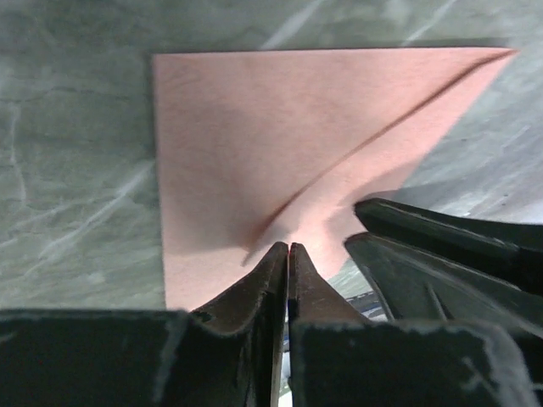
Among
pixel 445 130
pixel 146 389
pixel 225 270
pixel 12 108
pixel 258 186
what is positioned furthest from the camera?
pixel 225 270

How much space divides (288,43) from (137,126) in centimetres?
3.7

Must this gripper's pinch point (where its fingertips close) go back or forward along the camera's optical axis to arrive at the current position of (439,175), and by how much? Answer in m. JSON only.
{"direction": "forward", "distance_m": 0.034}

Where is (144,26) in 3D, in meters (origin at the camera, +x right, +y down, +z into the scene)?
(-0.021, -0.030, 0.064)

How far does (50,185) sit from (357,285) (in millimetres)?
280

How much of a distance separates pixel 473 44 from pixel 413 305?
105 mm

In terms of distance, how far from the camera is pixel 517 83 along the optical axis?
137 mm

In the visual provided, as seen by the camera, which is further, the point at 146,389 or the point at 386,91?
the point at 386,91

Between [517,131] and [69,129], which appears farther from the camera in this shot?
[517,131]

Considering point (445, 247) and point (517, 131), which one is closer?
point (445, 247)

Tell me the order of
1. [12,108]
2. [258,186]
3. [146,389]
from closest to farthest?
1. [146,389]
2. [12,108]
3. [258,186]

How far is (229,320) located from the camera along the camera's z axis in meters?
0.073

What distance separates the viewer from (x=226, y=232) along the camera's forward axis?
0.447 feet

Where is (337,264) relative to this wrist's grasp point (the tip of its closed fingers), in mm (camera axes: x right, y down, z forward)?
(34, 19, 77)

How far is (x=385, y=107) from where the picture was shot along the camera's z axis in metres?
0.112

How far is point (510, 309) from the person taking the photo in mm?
126

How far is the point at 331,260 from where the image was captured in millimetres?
217

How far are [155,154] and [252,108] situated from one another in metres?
0.026

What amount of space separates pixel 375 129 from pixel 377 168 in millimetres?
28

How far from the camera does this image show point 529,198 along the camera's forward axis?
0.354 metres

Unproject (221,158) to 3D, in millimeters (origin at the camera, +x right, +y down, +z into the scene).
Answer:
(-13, -12, 101)

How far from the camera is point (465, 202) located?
251 millimetres

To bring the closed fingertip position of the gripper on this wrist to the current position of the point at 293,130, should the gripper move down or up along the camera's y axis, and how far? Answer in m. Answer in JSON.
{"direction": "up", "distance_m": 0.039}

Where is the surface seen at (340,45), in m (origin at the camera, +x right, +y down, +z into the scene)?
(0.016, -0.037, 0.085)

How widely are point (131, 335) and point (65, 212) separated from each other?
0.071 meters

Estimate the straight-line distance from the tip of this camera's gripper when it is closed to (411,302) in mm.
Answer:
59

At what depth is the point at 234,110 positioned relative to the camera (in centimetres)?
8.8
